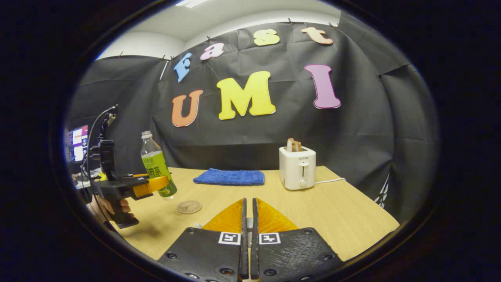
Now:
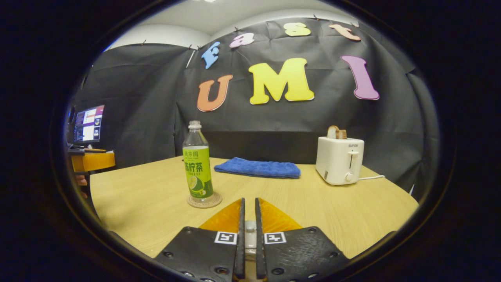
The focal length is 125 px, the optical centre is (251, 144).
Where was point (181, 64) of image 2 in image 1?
[155, 77]
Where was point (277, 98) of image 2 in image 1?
[242, 113]
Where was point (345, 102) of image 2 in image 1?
[304, 113]
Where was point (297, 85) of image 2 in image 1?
[260, 100]
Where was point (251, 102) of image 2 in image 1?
[220, 117]
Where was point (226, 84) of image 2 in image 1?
[196, 99]
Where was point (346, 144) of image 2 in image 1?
[297, 157]
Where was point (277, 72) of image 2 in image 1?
[242, 87]
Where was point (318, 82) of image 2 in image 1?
[280, 94]
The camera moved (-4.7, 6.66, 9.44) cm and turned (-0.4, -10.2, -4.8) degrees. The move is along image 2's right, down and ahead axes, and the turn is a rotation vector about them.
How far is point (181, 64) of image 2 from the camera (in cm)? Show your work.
In image 1: (155, 77)
Lens distortion: too large to triangulate
Depth by eye: about 89.6 cm
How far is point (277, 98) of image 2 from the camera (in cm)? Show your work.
In image 1: (242, 113)
Lens distortion: too large to triangulate
Depth by eye: about 61.0 cm
